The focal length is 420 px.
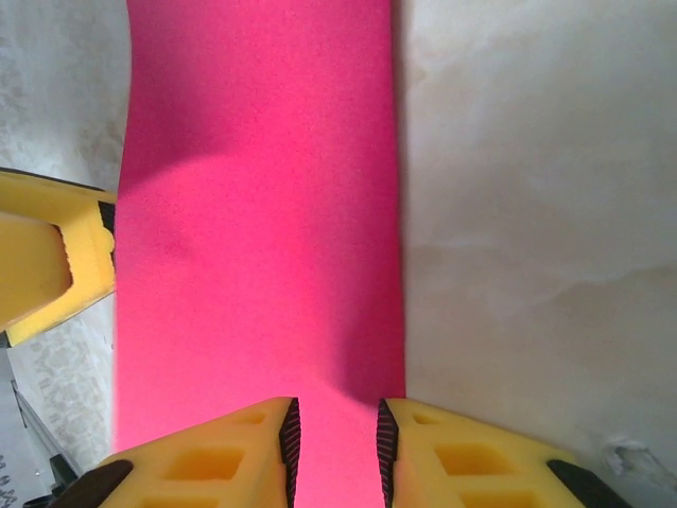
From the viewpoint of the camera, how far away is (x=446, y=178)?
0.231ft

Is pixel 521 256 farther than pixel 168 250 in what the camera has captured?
No

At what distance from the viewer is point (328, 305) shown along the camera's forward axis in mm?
94

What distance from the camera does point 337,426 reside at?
100mm

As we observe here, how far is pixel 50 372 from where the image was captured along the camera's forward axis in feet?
1.194

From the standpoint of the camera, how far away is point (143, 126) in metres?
0.126

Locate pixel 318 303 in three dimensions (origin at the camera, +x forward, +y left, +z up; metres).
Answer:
(0.096, 0.004, -0.011)

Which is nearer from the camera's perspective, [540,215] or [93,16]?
[540,215]

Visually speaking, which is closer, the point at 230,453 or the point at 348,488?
the point at 230,453

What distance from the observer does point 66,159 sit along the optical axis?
0.654ft

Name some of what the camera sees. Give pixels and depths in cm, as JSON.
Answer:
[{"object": "paper", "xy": [259, 212], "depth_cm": 10.1}]

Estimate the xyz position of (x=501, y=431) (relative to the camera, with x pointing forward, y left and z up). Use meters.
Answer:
(0.072, -0.028, -0.031)

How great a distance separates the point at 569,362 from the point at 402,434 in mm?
30

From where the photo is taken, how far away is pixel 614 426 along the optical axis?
0.061 metres

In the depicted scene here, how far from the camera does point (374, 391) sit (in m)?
0.092

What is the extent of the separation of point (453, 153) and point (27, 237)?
0.081m

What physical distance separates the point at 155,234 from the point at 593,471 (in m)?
0.122

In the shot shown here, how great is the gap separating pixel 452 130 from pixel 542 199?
0.71 inches
